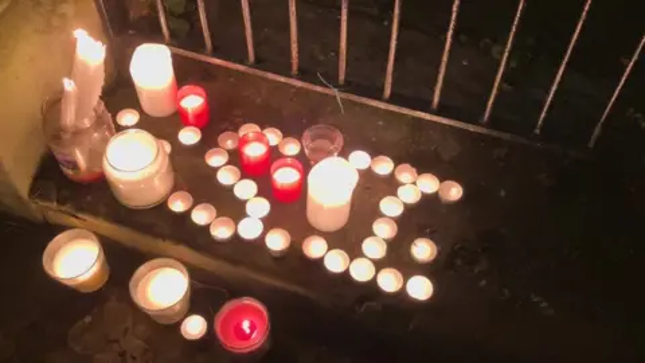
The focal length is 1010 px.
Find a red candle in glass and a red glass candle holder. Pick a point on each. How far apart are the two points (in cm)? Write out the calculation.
Red candle in glass: at (242, 326), depth ≈ 144.6 cm
Red glass candle holder: at (286, 179), depth ≈ 150.2 cm
Gap in the image plane ≈ 21.9 cm
Depth gap = 150.2 - 144.6 = 5.6 cm
Straight-line distance = √(gap in the image plane² + depth gap²) = √(21.9² + 5.6²) = 22.6 cm
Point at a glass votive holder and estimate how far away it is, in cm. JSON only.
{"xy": [77, 261], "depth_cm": 148.6}
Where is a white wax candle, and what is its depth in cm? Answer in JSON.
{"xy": [155, 79], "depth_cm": 156.4}
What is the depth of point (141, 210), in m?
1.53
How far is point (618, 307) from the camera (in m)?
1.45
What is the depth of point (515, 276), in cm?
147.3
